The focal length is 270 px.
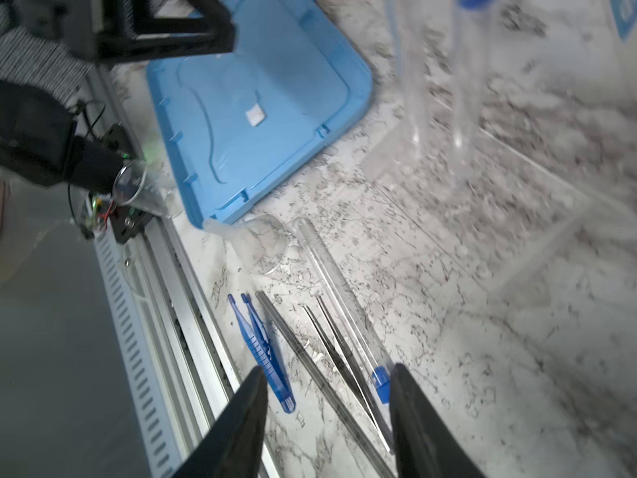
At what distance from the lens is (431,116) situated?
0.770 feet

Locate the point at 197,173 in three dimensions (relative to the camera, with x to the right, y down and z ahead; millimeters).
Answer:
(-150, -77, 332)

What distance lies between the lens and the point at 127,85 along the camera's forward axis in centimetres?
46.0

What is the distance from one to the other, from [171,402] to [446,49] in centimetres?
41.9

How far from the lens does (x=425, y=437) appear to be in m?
0.065

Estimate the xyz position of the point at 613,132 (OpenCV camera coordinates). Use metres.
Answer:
(0.206, -0.070, 0.181)

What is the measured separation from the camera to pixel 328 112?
0.274 metres

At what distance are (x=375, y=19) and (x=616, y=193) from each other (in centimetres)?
26.2

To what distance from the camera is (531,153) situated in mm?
198

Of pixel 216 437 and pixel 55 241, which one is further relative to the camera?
pixel 55 241

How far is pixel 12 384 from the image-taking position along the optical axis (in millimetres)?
394

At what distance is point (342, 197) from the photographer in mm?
253

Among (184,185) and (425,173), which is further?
(184,185)

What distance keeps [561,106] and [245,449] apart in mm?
280

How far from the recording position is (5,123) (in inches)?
10.34

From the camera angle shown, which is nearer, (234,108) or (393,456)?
(393,456)

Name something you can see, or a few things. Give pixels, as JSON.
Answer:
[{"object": "small glass dishes", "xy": [266, 243]}]
